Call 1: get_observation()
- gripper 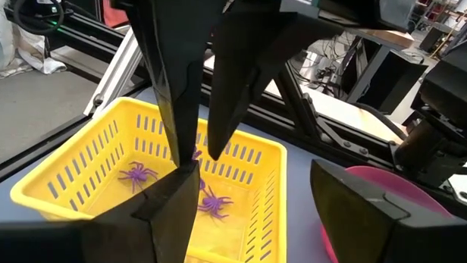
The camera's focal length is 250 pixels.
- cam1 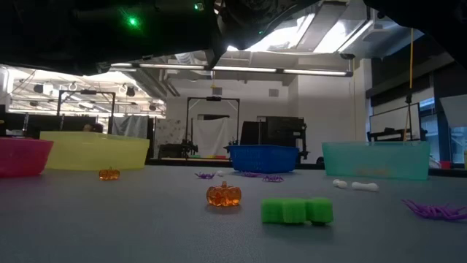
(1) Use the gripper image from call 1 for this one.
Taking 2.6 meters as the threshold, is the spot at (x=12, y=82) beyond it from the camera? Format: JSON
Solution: {"value": false}
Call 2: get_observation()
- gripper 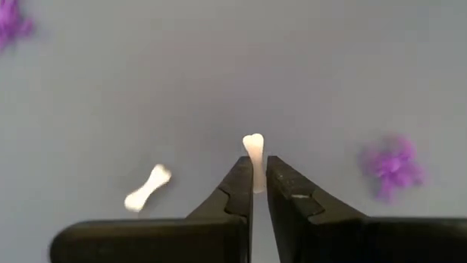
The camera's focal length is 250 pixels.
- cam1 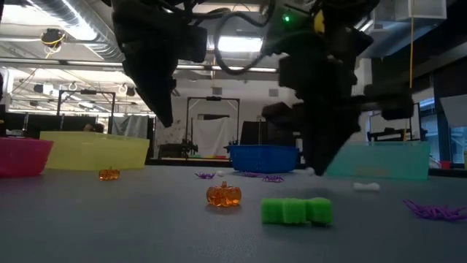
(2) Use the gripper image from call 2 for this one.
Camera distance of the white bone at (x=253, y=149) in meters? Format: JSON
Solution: {"value_m": 0.107}
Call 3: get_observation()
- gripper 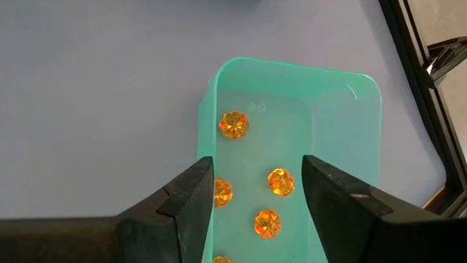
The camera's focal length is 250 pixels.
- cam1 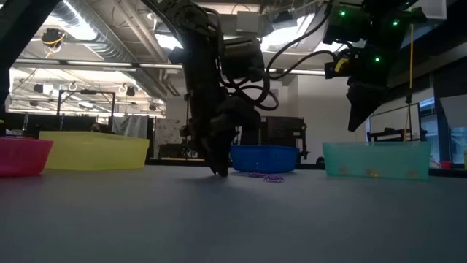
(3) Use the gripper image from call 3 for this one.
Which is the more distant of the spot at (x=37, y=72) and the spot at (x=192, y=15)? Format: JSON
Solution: {"value": "spot at (x=192, y=15)"}
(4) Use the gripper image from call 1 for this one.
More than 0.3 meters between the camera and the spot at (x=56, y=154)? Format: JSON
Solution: {"value": false}
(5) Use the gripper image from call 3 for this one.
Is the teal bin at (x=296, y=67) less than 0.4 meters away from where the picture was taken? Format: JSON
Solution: {"value": true}
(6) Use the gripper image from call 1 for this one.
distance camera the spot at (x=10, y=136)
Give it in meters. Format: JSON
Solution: {"value_m": 1.098}
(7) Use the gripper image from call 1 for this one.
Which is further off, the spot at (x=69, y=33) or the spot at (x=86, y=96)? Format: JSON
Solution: {"value": "spot at (x=86, y=96)"}
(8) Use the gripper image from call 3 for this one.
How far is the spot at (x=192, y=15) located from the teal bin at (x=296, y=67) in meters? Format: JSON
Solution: {"value_m": 0.097}
